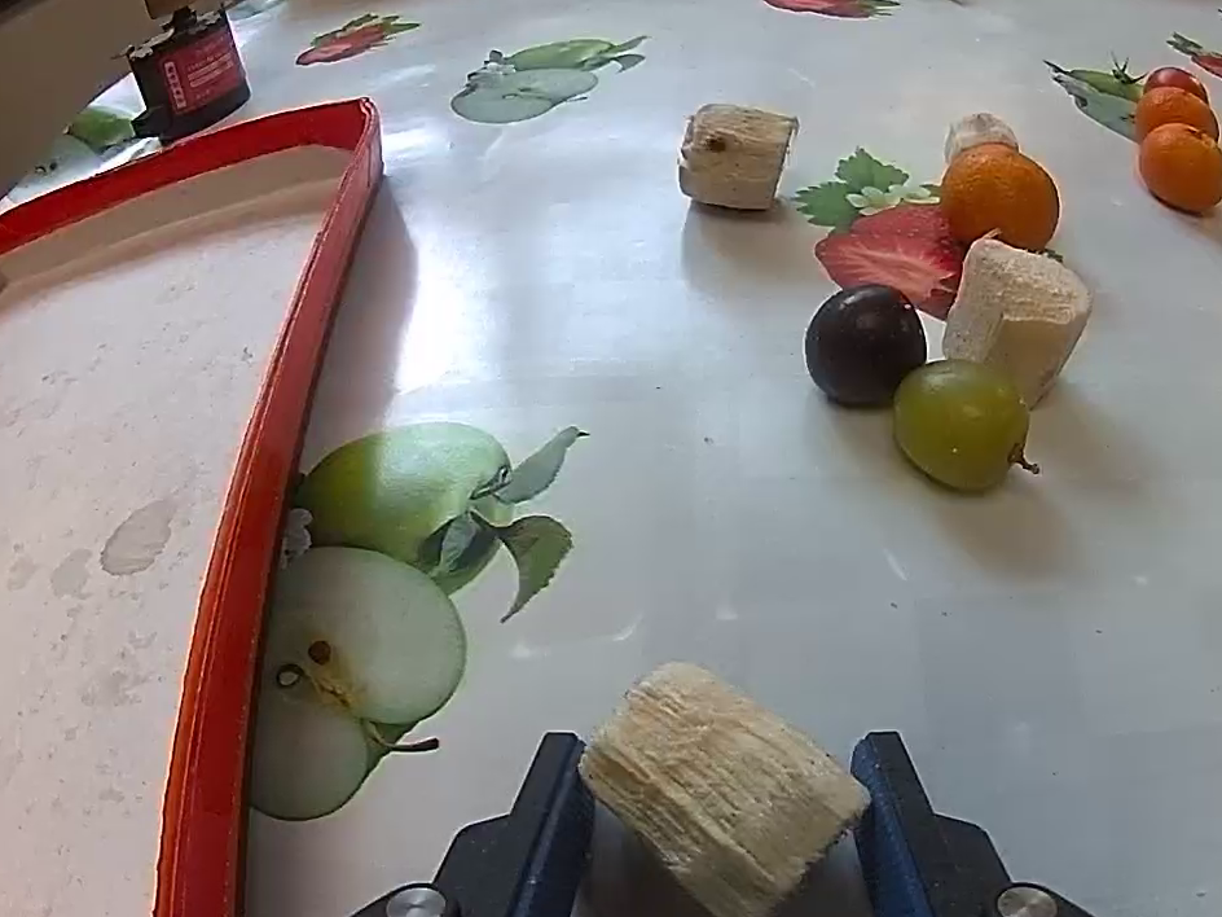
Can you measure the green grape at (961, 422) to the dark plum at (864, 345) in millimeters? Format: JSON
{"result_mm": 27}
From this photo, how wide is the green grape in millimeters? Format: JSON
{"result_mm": 28}
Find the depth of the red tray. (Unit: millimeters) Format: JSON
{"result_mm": 138}
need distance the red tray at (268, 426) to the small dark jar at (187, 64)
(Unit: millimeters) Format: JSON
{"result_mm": 310}
